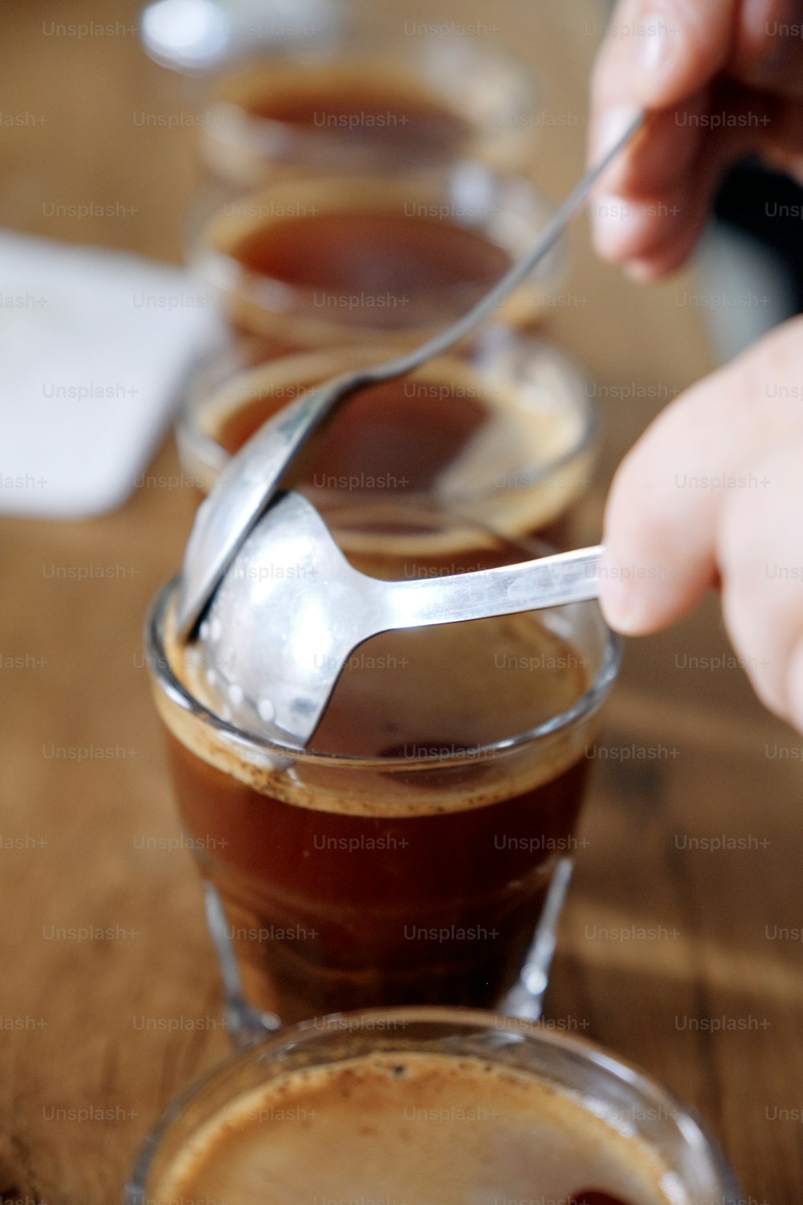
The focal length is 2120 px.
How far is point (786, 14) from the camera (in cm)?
40.3
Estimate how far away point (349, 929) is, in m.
0.339
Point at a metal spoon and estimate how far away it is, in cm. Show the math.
Location: (313, 410)
Endpoints: (176, 612), (641, 120)
Size in pixels = √((641 - 176)² + (612 - 120)²) = 677 px
Actual size ≈ 10.9 cm
Distance = focal length × actual size / size in pixels = 2120 × 10.9 / 677 = 34.1 cm
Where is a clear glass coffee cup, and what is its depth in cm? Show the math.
Location: (397, 797)
Endpoints: (266, 1010), (530, 547)
Size in pixels = √((530 - 266)² + (1010 - 547)²) = 533 px
Actual size ≈ 8.6 cm
Distance = focal length × actual size / size in pixels = 2120 × 8.6 / 533 = 34.2 cm
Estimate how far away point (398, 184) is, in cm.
59.0
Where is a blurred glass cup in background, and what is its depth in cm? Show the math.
Location: (373, 255)
Endpoints: (193, 267), (561, 245)
Size in pixels = √((561 - 193)² + (267 - 245)²) = 369 px
Actual size ≈ 9.7 cm
Distance = focal length × actual size / size in pixels = 2120 × 9.7 / 369 = 55.7 cm
